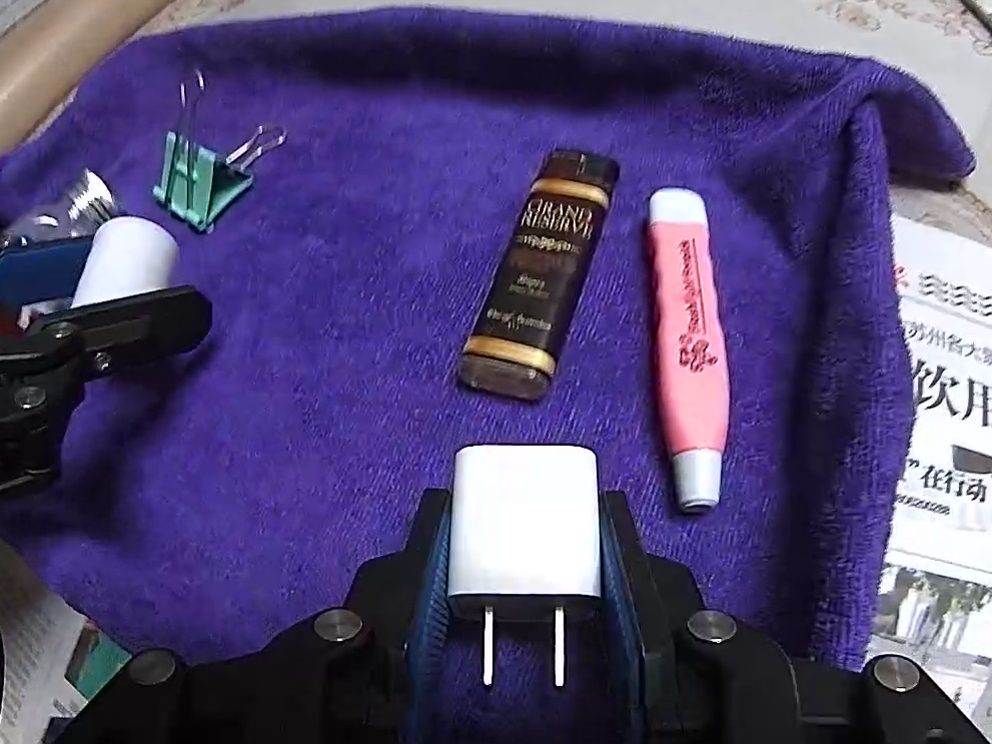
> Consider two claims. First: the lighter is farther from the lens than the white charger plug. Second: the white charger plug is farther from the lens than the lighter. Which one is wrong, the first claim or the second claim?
the second claim
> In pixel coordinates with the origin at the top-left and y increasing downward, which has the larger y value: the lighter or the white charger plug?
the white charger plug
